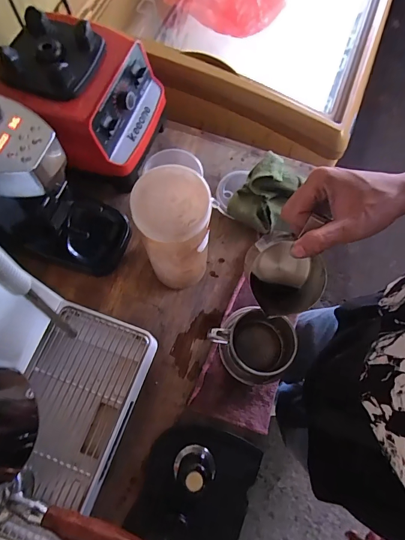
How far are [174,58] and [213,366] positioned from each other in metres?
0.582

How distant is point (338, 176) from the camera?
0.318m

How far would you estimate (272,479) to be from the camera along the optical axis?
1.131 meters

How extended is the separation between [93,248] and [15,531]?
0.381m

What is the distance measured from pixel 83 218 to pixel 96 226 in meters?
0.024

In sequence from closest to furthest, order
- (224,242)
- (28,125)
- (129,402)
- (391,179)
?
(391,179) < (28,125) < (129,402) < (224,242)

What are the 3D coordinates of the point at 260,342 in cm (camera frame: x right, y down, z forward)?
(7.4, 9.4, 45.6)

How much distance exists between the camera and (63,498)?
43.4 centimetres

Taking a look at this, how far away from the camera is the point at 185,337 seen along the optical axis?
55.2cm

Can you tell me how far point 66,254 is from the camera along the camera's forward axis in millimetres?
551

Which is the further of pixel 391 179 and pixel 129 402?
pixel 129 402

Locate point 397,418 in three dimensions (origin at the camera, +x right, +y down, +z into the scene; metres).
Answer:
(0.158, 0.121, 0.284)

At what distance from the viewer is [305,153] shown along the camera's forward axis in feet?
2.517

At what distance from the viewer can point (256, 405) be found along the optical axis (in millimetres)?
517

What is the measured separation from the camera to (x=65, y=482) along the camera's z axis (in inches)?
17.39

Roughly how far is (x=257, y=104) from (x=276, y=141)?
0.088 meters

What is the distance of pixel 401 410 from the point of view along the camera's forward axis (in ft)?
0.934

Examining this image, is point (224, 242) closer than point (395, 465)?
No

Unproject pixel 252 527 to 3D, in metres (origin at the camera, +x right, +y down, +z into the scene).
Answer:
(0.155, 0.798, 1.072)

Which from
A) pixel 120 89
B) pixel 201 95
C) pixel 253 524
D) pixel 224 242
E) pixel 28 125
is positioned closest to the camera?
pixel 28 125

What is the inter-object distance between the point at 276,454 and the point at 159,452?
800 millimetres

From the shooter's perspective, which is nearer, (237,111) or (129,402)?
(129,402)

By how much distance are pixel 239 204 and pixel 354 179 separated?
0.303 meters
